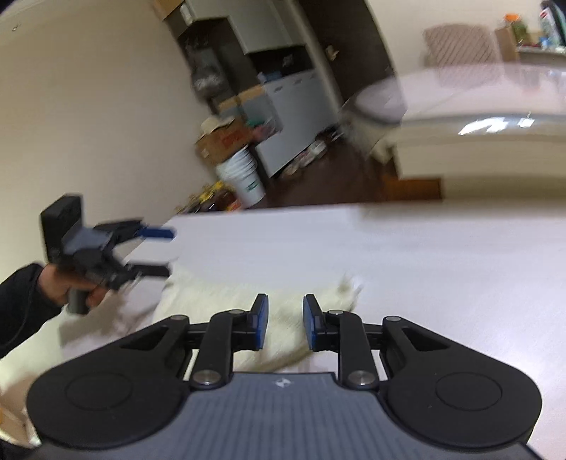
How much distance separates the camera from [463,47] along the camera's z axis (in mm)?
857

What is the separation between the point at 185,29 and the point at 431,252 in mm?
2532

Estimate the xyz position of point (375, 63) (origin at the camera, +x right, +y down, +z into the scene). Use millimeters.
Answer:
(1066, -2048, 2434)

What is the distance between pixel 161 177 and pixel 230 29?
152.6 centimetres

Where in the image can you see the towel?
(219, 304)

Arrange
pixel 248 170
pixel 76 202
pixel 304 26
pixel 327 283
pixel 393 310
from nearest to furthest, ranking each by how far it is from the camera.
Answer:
1. pixel 393 310
2. pixel 327 283
3. pixel 76 202
4. pixel 248 170
5. pixel 304 26

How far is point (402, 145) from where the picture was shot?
241mm

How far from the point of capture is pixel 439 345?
6.6 cm

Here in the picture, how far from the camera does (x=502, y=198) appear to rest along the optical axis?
0.207 metres

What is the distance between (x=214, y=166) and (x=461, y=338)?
7.150ft

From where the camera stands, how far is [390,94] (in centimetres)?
37.5

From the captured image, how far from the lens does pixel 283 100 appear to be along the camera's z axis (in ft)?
7.712

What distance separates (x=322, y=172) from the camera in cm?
222.6

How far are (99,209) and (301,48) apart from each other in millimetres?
2886

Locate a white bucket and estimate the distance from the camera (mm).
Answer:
(242, 177), 2092 mm

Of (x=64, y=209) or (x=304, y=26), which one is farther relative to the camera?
(x=304, y=26)

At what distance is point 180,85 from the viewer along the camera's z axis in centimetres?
189.1

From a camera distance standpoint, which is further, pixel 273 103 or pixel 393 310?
pixel 273 103

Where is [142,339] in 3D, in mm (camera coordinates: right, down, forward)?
(-44, 31, 69)
